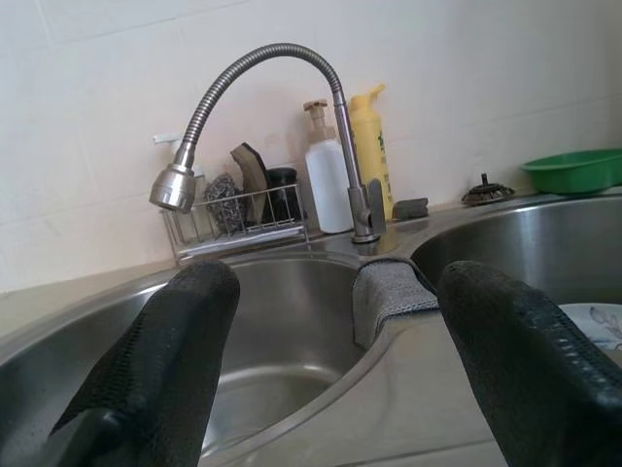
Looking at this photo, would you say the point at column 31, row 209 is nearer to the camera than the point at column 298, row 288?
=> no
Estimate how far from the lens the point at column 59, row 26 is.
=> 56.2 cm
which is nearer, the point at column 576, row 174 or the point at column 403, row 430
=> the point at column 403, row 430
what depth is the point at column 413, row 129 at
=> 59.3 cm
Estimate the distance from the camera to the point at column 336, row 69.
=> 57.3 cm
